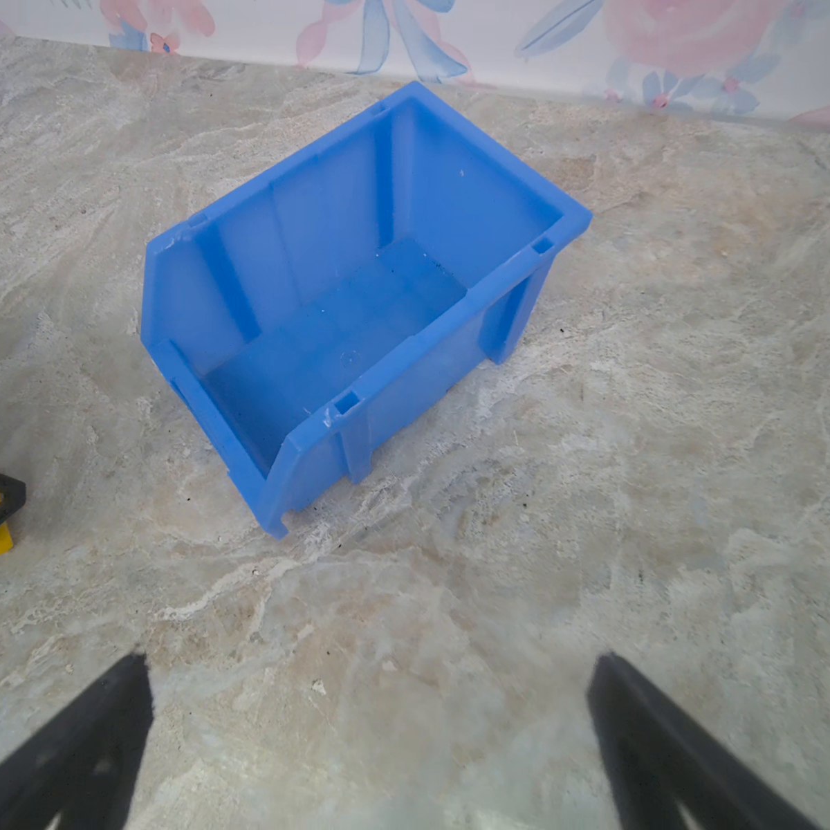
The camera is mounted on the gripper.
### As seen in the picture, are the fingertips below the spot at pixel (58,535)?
Yes.

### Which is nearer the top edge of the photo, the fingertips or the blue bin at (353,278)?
The blue bin at (353,278) is closer to the top edge than the fingertips.

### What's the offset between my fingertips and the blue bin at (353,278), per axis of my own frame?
Estimate: 1.4 centimeters left, 0.6 centimeters up and 33.0 centimeters forward.

